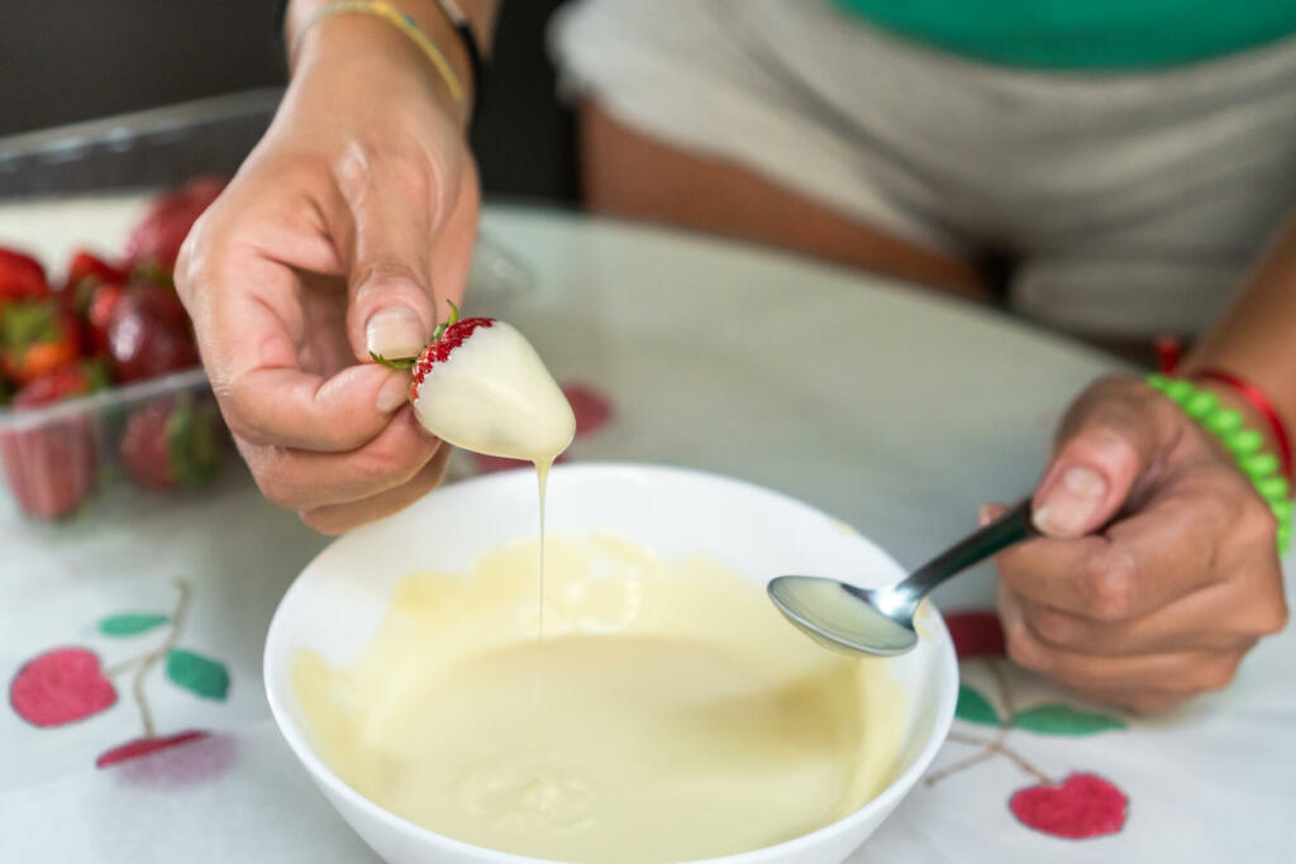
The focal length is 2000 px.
**Is the metal spoon @ (887, 604) at less than 100 cm from the camera? Reply YES or NO.**
YES

**Tell me how far into the scene the strawberry @ (489, 390) sits, measured from the camera.**
43.6 cm

**From the camera, how far is pixel (827, 416)?**
63.8 cm

